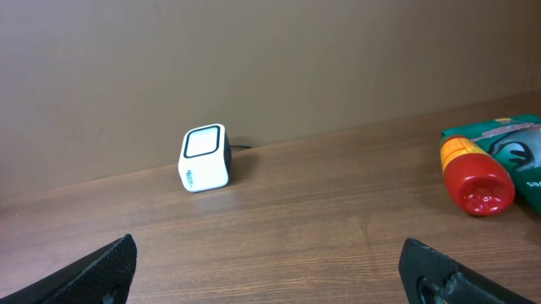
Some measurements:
(1) Would it be accurate to say the scanner is farther from the camera than the bottle at (473, 172)?
A) no B) yes
Solution: B)
(2) Should the camera pan left to bring the bottle at (473, 172) to the centre of the shot?
A) no B) yes
Solution: A)
(3) If the bottle at (473, 172) were nudged slightly leftward in the image, would it get farther sideways from the scanner?
A) yes B) no
Solution: B)
(4) Towing the bottle at (473, 172) and the scanner away from the lens together, is the scanner the trailing one?
A) no B) yes
Solution: A)
